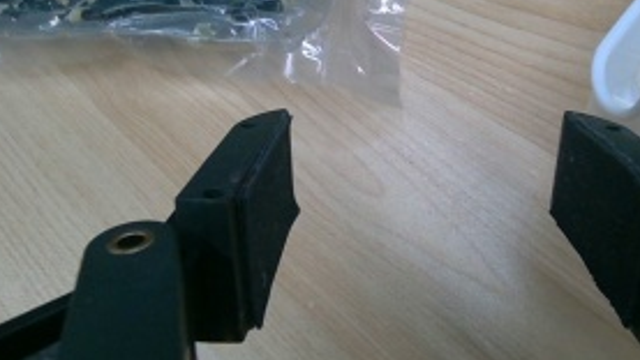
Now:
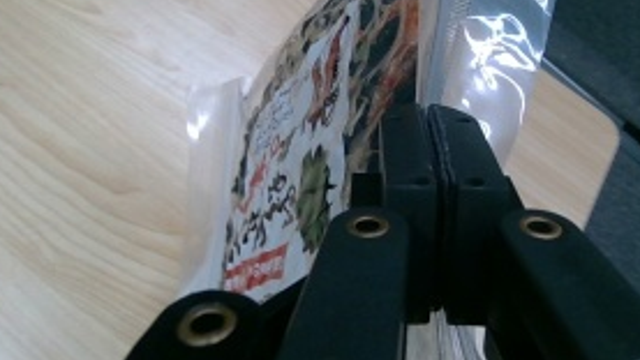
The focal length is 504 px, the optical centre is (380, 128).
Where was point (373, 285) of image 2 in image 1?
on the gripper
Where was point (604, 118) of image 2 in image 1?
out of view
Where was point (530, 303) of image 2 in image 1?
on the gripper
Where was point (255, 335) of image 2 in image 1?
on the gripper
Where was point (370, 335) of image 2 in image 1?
on the gripper
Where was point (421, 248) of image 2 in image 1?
on the gripper
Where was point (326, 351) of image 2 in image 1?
on the gripper
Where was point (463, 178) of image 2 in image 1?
on the gripper
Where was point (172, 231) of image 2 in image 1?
out of view
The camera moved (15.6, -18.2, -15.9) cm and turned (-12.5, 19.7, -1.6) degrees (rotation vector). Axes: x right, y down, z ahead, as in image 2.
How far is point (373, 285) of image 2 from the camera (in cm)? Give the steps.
Match in image 1: it moves with the camera, so can't triangulate
Depth by eye ≈ 6.1 cm
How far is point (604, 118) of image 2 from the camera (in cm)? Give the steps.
Match in image 1: out of view, so can't triangulate
Depth by eye ≈ 51.4 cm
